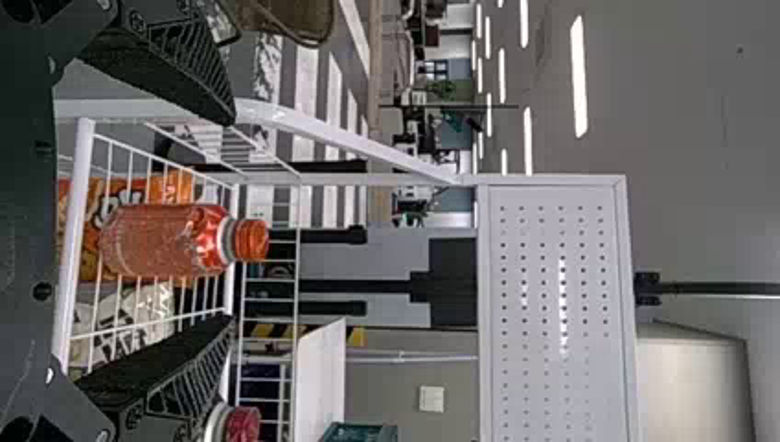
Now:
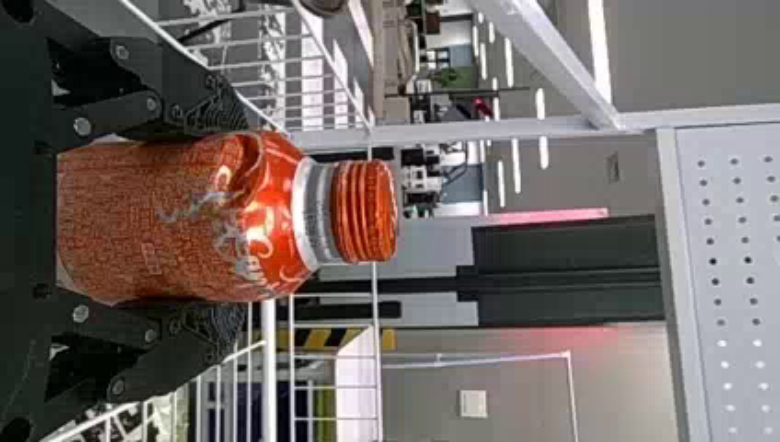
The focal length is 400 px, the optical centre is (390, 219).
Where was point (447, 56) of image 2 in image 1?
[446, 68]
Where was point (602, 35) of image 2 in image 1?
[582, 64]
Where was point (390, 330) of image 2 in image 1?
[361, 329]
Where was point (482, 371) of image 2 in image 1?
[440, 368]
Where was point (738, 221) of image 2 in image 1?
[521, 246]
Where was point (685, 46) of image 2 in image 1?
[649, 82]
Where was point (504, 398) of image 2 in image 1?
[459, 394]
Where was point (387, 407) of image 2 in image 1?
[351, 397]
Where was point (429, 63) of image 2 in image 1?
[427, 74]
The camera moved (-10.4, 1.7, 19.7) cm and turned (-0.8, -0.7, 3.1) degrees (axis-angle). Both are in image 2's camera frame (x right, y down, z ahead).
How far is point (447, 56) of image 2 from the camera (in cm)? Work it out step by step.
Same point in image 1: (446, 68)
Lens distortion: small
Without the rotation = (446, 68) rotated by (0.8, 0.7, -3.1) degrees = (443, 58)
Parallax in x = 443 - 447 = -4 px, too small to triangulate
Depth by eye ≈ 950.7 cm
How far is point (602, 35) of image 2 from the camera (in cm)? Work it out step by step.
Same point in image 1: (582, 64)
Lens distortion: small
Without the rotation = (582, 64) rotated by (0.8, 0.7, -3.1) degrees = (580, 46)
Parallax in x = 580 - 602 = -22 px
Pixels from centre = 580 - 390 = 190 px
Depth = (focal length × move right - pixels from centre × move ahead) / parallax = (400 × (-10.4) - 190 × 19.7) / (-22) = (-4160 - 3743) / (-22) = -7903 / (-22) = 359.2 cm
